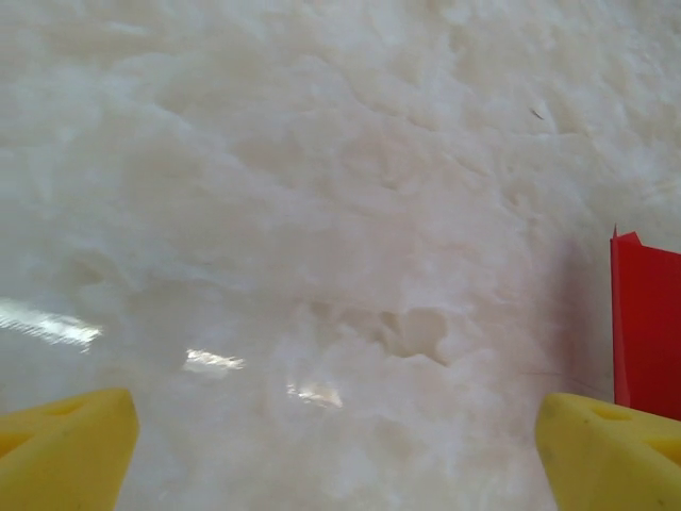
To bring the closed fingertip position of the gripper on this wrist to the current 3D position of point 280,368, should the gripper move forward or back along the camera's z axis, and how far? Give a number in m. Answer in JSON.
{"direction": "forward", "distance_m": 0.086}

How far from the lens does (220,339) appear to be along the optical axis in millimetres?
172

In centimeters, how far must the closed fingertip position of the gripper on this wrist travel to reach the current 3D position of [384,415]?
11.1

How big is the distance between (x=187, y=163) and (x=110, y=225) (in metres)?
0.041

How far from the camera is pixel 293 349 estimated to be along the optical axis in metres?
0.183

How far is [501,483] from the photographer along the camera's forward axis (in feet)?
0.704

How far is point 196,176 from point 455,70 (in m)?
0.172

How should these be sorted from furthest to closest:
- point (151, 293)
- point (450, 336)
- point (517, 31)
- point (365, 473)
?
point (517, 31), point (450, 336), point (365, 473), point (151, 293)

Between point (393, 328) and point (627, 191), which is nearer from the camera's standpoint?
point (393, 328)

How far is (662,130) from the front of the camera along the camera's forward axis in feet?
1.107

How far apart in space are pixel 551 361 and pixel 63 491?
246 millimetres

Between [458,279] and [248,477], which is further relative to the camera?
[458,279]

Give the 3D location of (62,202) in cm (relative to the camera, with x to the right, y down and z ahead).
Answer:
(-10.3, -2.1, 15.7)

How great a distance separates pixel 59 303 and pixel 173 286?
40 mm

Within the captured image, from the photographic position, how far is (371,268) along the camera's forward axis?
0.675 ft

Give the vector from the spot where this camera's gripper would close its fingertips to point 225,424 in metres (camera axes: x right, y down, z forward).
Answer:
(-0.044, 0.032, 0.073)

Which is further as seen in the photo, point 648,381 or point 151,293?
point 648,381

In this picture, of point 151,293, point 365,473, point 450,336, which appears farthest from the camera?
point 450,336

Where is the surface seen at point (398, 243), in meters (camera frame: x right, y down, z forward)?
(0.033, -0.008, 0.214)

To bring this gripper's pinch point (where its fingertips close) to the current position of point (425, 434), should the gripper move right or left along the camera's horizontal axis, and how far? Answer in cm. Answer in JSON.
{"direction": "right", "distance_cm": 4.3}

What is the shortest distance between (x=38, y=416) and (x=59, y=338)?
8.6 cm

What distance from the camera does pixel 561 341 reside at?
0.249 meters

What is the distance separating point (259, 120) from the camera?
195mm

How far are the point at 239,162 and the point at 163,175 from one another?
3.3cm

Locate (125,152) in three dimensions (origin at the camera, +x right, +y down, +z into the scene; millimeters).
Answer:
(-85, -43, 169)

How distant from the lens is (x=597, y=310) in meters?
0.267

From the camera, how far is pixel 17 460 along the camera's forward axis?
6.3cm
